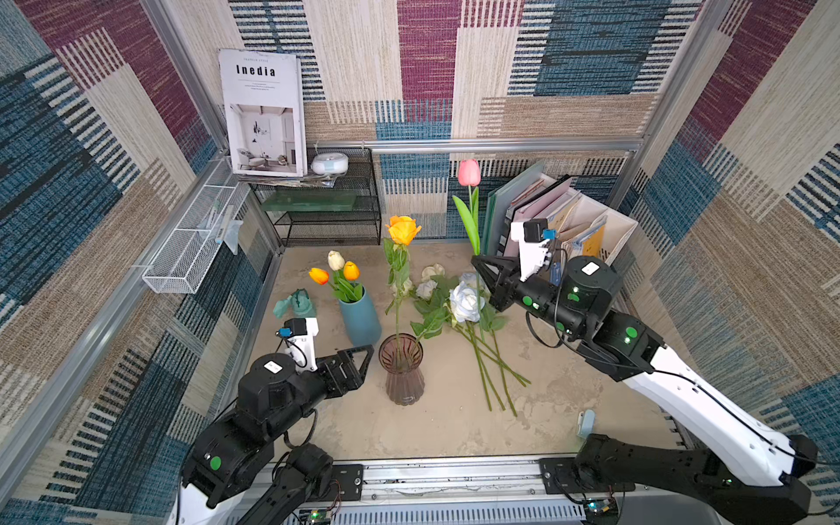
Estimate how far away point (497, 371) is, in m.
0.920
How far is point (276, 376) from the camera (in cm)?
43.9
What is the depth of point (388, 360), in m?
0.740
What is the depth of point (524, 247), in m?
0.498
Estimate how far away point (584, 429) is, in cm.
79.7
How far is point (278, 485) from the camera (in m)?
0.608
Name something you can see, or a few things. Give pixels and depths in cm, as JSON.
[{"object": "white tulip", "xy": [336, 261], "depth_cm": 74.6}, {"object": "yellow orange tulip", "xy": [351, 271], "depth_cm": 72.2}, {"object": "orange red tulip", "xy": [321, 276], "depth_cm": 74.3}]
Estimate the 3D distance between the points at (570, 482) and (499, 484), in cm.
15.7
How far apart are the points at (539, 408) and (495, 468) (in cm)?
19.0
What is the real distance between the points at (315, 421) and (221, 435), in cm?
14.2
